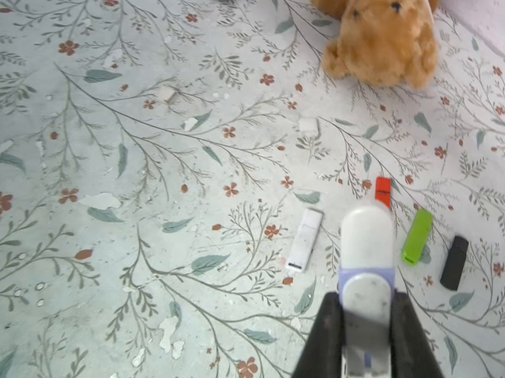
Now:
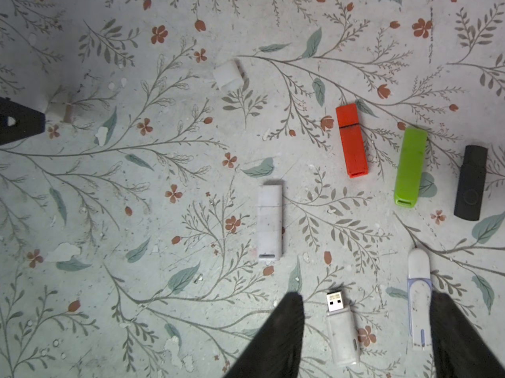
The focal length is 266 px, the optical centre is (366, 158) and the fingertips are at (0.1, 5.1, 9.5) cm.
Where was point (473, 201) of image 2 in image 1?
[455, 276]
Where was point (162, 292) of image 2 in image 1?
[183, 270]
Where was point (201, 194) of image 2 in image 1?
[254, 198]
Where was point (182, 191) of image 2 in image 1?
[239, 190]
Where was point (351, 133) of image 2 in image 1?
[383, 197]
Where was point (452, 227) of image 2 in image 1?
[436, 292]
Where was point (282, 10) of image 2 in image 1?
[357, 104]
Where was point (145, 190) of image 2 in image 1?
[207, 178]
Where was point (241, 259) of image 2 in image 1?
[268, 262]
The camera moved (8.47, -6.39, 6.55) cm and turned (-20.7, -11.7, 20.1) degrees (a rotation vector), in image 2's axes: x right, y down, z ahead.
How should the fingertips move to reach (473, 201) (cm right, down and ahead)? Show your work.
In image 1: (455, 276)
Lens distortion: small, but non-square pixels can throw off triangulation
Depth by eye ≈ 20.3 cm
Right of the camera ≈ 8.2 cm
Down from the camera ≈ 3.1 cm
Offset = (right, down, depth) - fingertips = (8.2, 3.1, 20.3) - (0.1, 5.1, 9.5) = (8.1, -2.0, 10.8) cm
Would closing now pinch that exact spot? no
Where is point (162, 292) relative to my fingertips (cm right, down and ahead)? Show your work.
In image 1: (183, 270)
Lens distortion: small
With the camera's turn undone = (183, 270) rotated by (20.7, 11.7, -20.1) degrees = (291, 200)
Disparity in x = 291 - 162 = 129 px
Pixels from centre = 291 - 366 = -75 px
Depth = (focal length * move right - pixels from centre * move ahead) / disparity = (266 * 8.47 - (-75) * 6.55) / 129 = (2253.02 - (-491.25)) / 129 = 2744.27 / 129 = 21.3 cm
Right of the camera ≈ -16.4 cm
Down from the camera ≈ 10.0 cm
Offset = (right, down, depth) - fingertips = (-16.4, 10.0, 21.3) - (0.1, 5.1, 9.5) = (-16.5, 4.9, 11.8) cm
Would closing now pinch that exact spot? no
